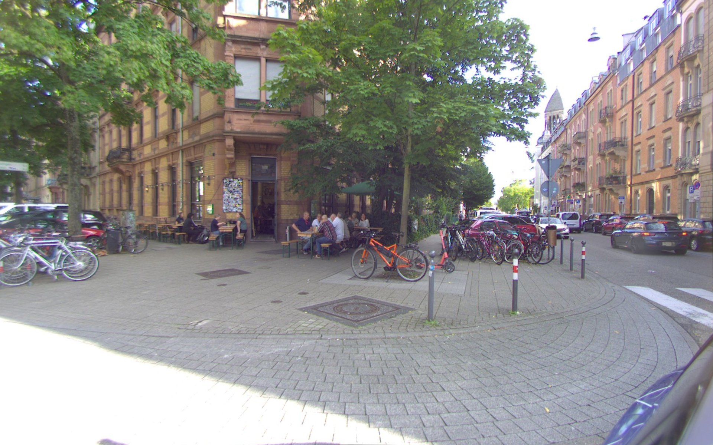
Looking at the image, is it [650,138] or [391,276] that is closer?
[391,276]

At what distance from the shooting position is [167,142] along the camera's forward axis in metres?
19.5

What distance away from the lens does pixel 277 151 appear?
1598 cm

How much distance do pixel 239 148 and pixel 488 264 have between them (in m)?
10.9

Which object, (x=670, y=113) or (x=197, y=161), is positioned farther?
(x=670, y=113)

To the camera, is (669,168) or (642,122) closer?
(669,168)

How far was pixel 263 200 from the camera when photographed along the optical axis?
22.4m

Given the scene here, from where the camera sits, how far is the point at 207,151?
16.2 meters

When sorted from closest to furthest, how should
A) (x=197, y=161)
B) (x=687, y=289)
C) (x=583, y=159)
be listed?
(x=687, y=289) → (x=197, y=161) → (x=583, y=159)

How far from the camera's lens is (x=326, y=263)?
10.0m

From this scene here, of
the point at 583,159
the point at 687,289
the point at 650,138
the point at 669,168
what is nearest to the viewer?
the point at 687,289

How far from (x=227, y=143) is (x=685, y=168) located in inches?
1102

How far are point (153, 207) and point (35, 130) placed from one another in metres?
7.97

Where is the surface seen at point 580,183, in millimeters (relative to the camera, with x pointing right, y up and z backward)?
(31069, 4505, -49968)

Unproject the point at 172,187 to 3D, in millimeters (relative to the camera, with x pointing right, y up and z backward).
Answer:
(-9622, 1615, -19786)

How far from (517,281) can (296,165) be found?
867 centimetres

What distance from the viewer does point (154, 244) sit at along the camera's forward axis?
1542 cm

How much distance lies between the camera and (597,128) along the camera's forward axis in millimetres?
45571

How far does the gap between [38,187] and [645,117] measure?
273 feet

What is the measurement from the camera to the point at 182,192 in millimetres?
18224

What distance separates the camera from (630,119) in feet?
114

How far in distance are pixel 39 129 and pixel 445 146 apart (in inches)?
598

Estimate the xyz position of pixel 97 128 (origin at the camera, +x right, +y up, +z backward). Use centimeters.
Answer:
(-2123, 722, -3076)
